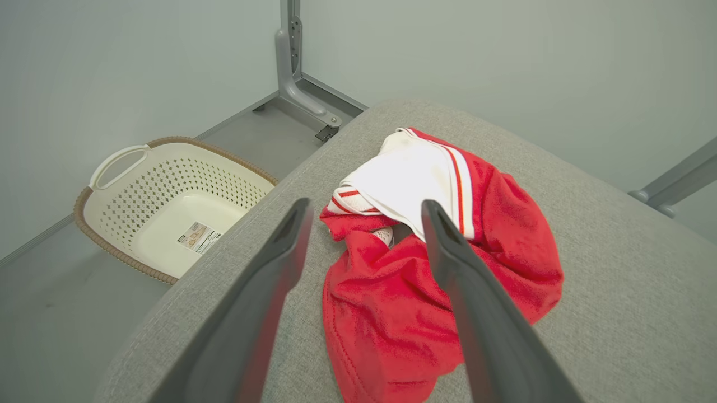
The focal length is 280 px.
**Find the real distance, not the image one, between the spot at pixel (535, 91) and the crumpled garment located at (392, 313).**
roughly 614 millimeters

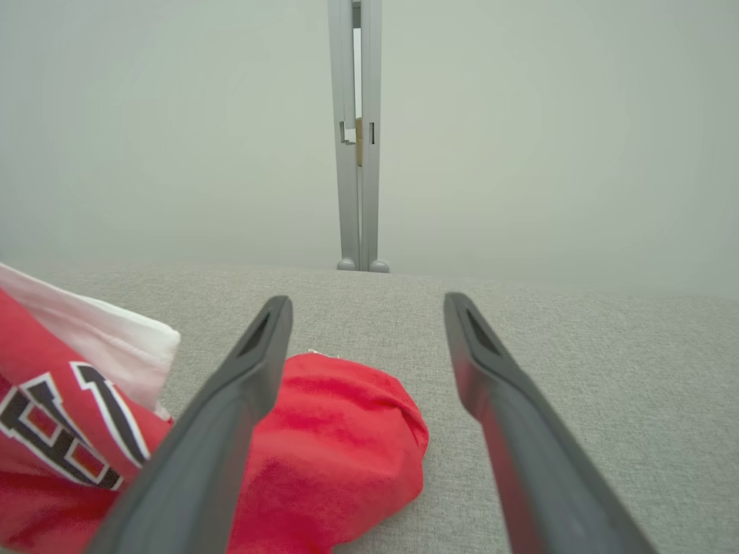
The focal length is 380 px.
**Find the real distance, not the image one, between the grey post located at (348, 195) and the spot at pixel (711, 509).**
roughly 621 millimeters

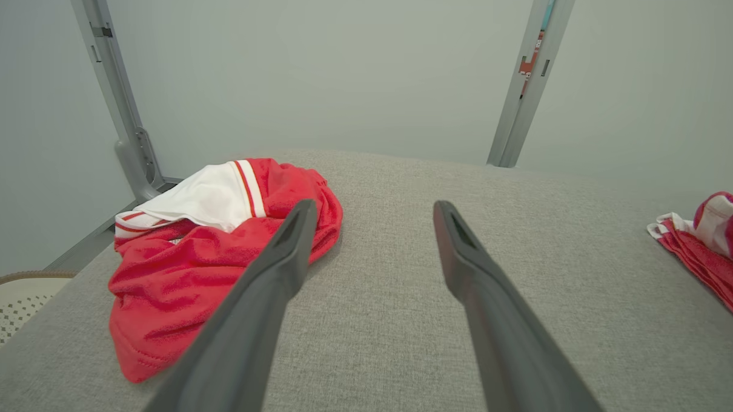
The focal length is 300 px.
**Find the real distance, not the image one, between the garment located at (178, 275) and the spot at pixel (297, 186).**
roughly 106 millimeters

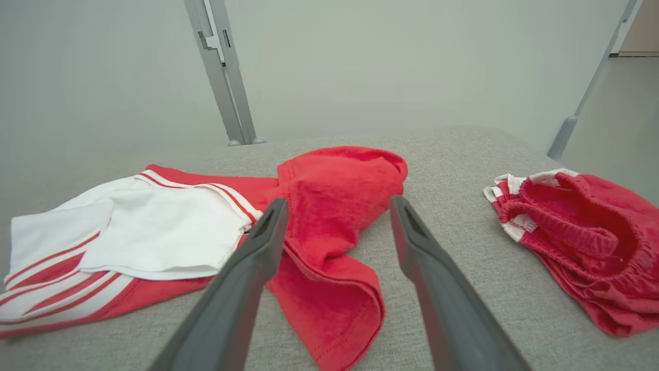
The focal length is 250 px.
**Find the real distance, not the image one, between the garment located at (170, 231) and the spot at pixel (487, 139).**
roughly 436 millimeters

